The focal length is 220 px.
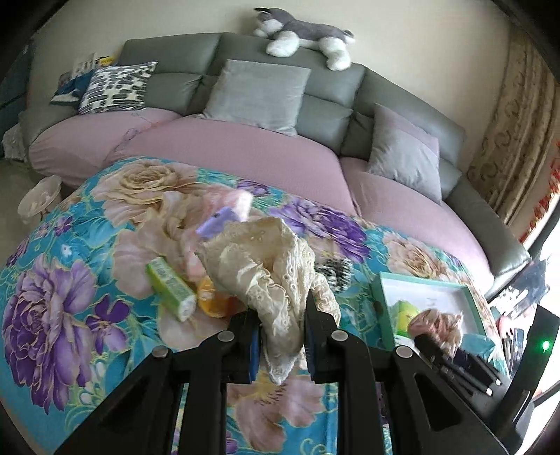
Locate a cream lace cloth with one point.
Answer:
[270, 266]

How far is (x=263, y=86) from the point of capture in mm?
722

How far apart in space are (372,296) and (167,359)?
0.315 meters

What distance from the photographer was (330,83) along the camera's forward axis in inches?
32.12

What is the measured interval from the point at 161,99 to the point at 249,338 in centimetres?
121.6

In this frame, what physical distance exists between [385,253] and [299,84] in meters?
0.814

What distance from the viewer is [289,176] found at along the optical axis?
20.88 inches

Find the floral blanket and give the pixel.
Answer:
(53, 280)

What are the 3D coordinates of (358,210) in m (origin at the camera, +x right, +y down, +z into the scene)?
(0.226, -0.087, 0.577)

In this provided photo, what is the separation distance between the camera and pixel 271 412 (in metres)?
0.165

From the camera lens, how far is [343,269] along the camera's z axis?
10.95 inches

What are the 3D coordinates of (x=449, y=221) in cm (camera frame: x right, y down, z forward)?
(69.4, -8.1, 67.4)

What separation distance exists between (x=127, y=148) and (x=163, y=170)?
24.9cm

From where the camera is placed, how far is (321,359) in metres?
0.070

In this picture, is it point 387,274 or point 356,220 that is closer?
point 387,274

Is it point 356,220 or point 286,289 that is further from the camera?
point 356,220

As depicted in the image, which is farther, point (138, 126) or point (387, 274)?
point (138, 126)

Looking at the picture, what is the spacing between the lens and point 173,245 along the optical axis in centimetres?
27.4

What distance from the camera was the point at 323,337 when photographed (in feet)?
0.264
